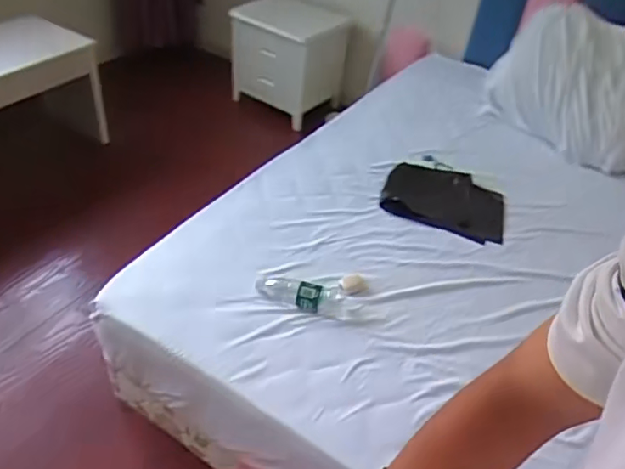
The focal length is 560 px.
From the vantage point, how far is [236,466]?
4.102 ft

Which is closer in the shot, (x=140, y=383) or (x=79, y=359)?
(x=140, y=383)

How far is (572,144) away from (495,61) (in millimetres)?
451

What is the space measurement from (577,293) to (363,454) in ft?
2.471

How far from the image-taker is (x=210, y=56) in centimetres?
241.3

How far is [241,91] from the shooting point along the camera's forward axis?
7.154 feet

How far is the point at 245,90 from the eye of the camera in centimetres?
219.3

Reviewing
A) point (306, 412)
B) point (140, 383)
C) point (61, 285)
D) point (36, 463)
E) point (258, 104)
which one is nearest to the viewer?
point (306, 412)

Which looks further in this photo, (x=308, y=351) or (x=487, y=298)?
(x=487, y=298)

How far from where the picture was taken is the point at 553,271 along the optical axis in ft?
4.814

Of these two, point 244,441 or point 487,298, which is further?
point 487,298

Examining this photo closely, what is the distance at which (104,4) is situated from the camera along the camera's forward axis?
2.073 m

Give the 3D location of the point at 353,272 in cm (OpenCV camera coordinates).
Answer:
(10.3, 9.4, 138.4)

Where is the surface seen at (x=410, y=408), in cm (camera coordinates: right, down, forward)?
(20.0, 35.5, 113.4)

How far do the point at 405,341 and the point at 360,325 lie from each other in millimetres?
108

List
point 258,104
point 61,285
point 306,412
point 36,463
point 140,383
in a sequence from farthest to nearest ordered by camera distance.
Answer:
1. point 258,104
2. point 61,285
3. point 36,463
4. point 140,383
5. point 306,412

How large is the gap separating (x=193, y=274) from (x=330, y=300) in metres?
0.326

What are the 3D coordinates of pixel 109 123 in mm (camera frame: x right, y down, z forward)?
(-887, -486, 2433)

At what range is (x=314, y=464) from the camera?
1.067 metres

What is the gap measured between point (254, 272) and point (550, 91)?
1396 millimetres

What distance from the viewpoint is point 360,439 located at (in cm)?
106.1

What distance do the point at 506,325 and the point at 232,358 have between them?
64.5cm

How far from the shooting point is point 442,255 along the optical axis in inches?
57.49
